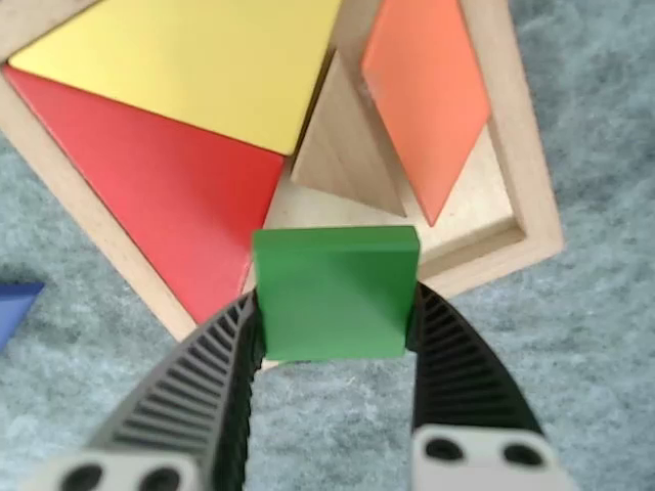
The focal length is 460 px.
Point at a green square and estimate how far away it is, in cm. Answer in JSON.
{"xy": [335, 295], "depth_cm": 11.1}
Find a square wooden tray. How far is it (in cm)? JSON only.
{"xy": [532, 195], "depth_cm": 12.8}
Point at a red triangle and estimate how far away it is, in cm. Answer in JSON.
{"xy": [155, 195], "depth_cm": 12.3}
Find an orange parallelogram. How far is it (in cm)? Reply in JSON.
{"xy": [425, 92], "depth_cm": 11.2}
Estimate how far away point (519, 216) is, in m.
0.133
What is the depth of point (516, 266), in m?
0.137
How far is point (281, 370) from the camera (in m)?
0.167
